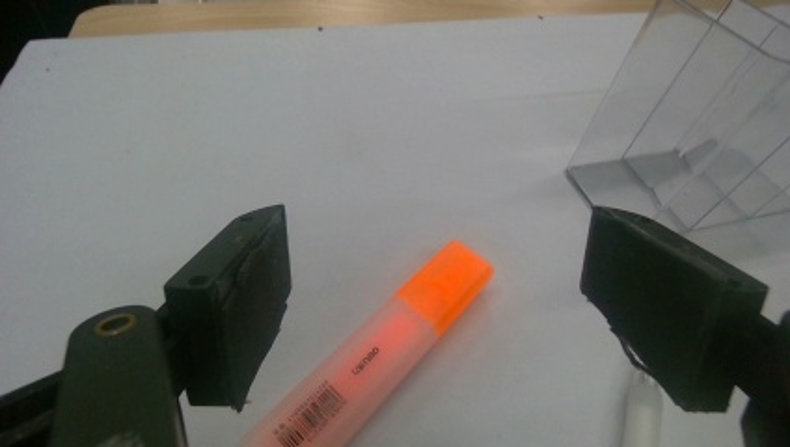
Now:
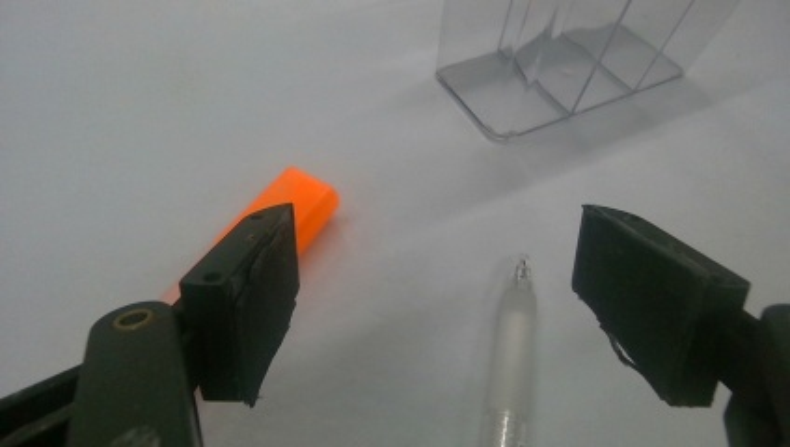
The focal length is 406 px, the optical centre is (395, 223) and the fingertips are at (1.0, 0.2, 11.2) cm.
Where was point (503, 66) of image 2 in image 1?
[627, 174]
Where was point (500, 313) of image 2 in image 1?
[626, 404]
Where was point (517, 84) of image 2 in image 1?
[638, 191]
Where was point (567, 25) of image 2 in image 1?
[689, 146]
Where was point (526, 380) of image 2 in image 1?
out of view
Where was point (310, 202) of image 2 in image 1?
[470, 275]
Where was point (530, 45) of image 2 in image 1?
[651, 159]
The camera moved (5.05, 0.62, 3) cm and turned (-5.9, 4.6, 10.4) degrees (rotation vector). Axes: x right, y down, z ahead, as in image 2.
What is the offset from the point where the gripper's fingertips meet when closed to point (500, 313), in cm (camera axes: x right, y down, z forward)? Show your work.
Same point in image 1: (626, 404)
Lens distortion: small
With the camera's turn undone = (626, 404) rotated by (5.9, -4.6, -10.4) degrees = (601, 312)
Shift in x = 601 - 500 = 101 px
Pixels from centre = 601 - 395 = 206 px
Depth = (focal length × move right - pixels from centre × move ahead) / shift = (406 × 5.05 - 206 × 3) / 101 = (2050.3 - 618) / 101 = 1432.3 / 101 = 14.2 cm
Right of the camera = (x - centre x) × depth / focal length = (500 - 395) × 14.2 / 406 = 3.7 cm
Down from the camera = (y - centre y) × depth / focal length = (313 - 223) × 14.2 / 406 = 3.1 cm
From the fingertips = (right, down, depth) - fingertips = (3.7, 3.1, 14.2) - (1.0, 0.2, 11.2) = (2.7, 2.9, 3.0) cm
Would closing now pinch that exact spot? no
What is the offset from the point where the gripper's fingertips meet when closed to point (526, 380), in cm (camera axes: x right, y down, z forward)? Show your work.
Same point in image 1: out of view, so can't triangulate
Depth by eye ≈ 12.3 cm
Right of the camera = (x - centre x) × depth / focal length = (526 - 395) × 12.3 / 406 = 4.0 cm
Down from the camera = (y - centre y) × depth / focal length = (380 - 223) × 12.3 / 406 = 4.8 cm
From the fingertips = (right, down, depth) - fingertips = (4.0, 4.8, 12.3) - (1.0, 0.2, 11.2) = (3.0, 4.6, 1.1) cm
Would closing now pinch that exact spot? no
